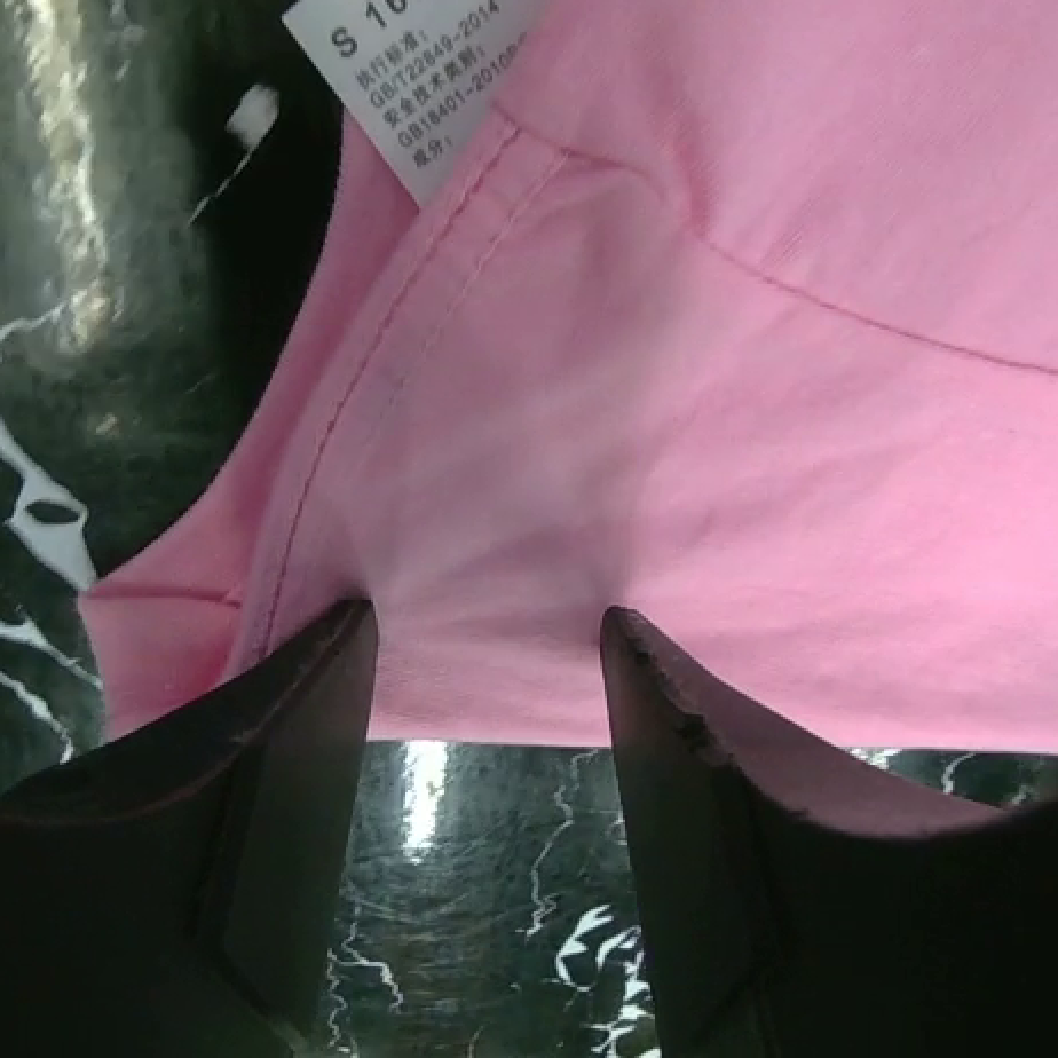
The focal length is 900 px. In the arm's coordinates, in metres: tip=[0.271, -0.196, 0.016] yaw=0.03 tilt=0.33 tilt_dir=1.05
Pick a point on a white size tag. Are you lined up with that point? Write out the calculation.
White size tag: pixel (411, 40)
Where the gripper would land: (478, 616)
Gap right in the image ≈ -0.008 m
Gap up in the image ≈ 0.088 m
Image right, in the arm's axes = (cos(yaw), sin(yaw)) = (cos(0.03), sin(0.03)) = (1.000, 0.030)
Image up, in the arm's axes = (-sin(yaw), cos(yaw)) = (-0.030, 1.000)
Move = gap right · image right + gap up · image up = -0.008 · (1.000, 0.030) + 0.088 · (-0.030, 1.000) = (-0.011, 0.088) m
New position = tip + move = (0.271, -0.196) + (-0.011, 0.088) = (0.260, -0.108) m
Distance to move = √((-0.011)² + 0.088²) = 0.089 m
Lined up (within 0.02 m)? 0.089 ≥ 0.02, so no
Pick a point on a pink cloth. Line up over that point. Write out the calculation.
Pink cloth: pixel (793, 337)
Where the gripper would land: (478, 616)
Gap right in the image ≈ 0.046 m
Gap up in the image ≈ 0.050 m
Image right, in the arm's axes = (cos(yaw), sin(yaw)) = (cos(0.03), sin(0.03)) = (1.000, 0.030)
Image up, in the arm's axes = (-sin(yaw), cos(yaw)) = (-0.030, 1.000)
Move = gap right · image right + gap up · image up = 0.046 · (1.000, 0.030) + 0.050 · (-0.030, 1.000) = (0.044, 0.051) m
New position = tip + move = (0.271, -0.196) + (0.044, 0.051) = (0.315, -0.145) m
Distance to move = √(0.044² + 0.051²) = 0.067 m
Lined up before the move (within 0.02 m)? 0.067 ≥ 0.02, so no
